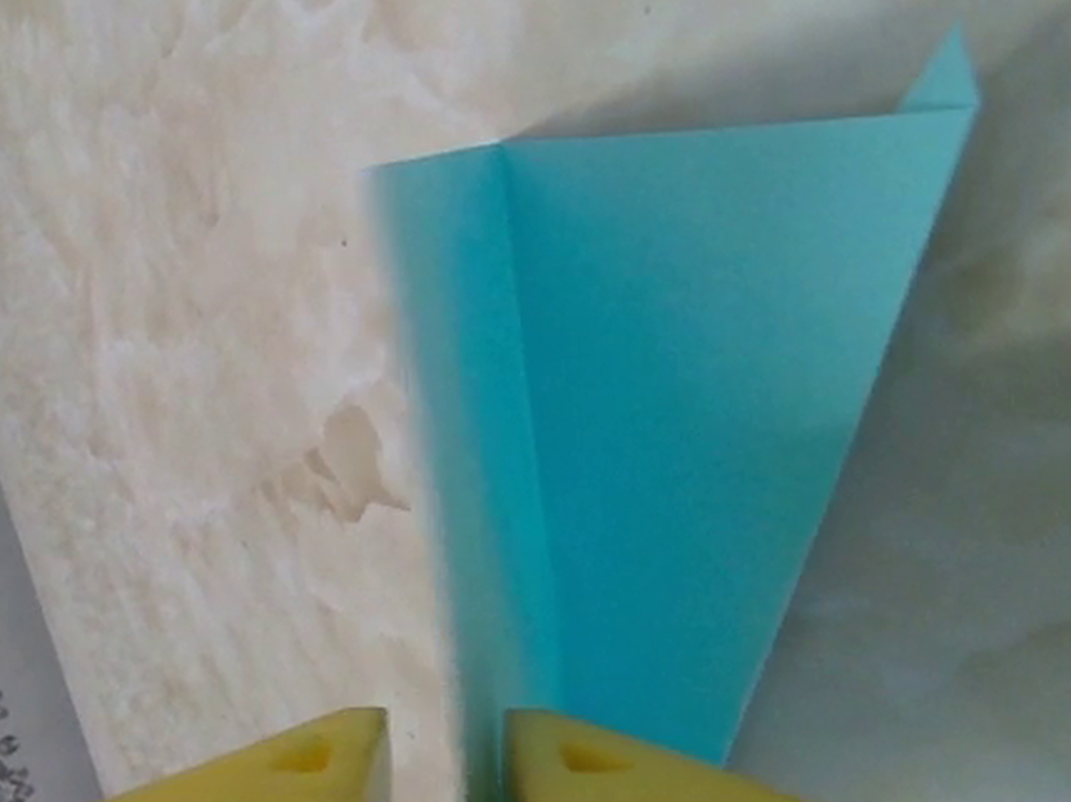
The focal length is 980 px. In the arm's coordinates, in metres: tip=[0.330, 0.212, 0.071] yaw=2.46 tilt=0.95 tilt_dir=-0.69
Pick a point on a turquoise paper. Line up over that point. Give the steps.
Turquoise paper: at (648, 320)
Spot straight below the gripper: (816, 551)
Error right in the picture ≈ -0.027 m
Error up in the picture ≈ 0.023 m
Picture right, in the arm's axes = (cos(yaw), sin(yaw)) = (cos(2.46), sin(2.46)) = (-0.777, 0.630)
Picture up, in the arm's axes = (-sin(yaw), cos(yaw)) = (-0.630, -0.777)
Move = error right × picture right + error up × picture up = -0.027 × (-0.777, 0.630) + 0.023 × (-0.630, -0.777) = (0.006, -0.035) m
Target = tip + move = (0.330, 0.212) + (0.006, -0.035) = (0.336, 0.177) m
Distance to move = √(0.006² + (-0.035)²) = 0.036 m
Lined up to begin with (within 0.02 m)? 0.036 ≥ 0.02, so no
